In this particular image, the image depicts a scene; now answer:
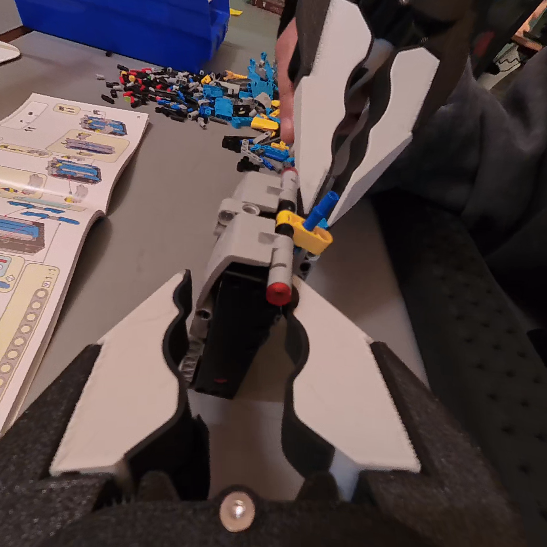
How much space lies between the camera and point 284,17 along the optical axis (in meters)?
0.235

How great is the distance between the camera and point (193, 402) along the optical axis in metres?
0.175

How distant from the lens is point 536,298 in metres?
0.341

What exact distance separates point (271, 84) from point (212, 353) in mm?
501

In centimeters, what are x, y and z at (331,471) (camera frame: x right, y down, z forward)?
(1.2, 4.2, 6.4)

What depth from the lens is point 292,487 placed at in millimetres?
160

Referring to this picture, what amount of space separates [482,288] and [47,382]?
0.340 m

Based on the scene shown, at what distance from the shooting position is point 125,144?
13.04 inches

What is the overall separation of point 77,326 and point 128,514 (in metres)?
0.172

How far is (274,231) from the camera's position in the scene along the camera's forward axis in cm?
12.4

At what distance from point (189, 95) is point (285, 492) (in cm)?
48.1

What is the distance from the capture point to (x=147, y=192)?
0.971 feet

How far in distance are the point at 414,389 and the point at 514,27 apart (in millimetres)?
1498

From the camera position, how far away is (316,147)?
0.165 m

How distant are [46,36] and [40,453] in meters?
0.646

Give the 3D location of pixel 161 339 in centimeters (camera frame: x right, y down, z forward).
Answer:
(-3.3, 2.0, 8.9)

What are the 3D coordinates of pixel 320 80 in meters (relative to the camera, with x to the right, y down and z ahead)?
(0.021, -0.090, 0.165)

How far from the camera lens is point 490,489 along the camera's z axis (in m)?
0.059
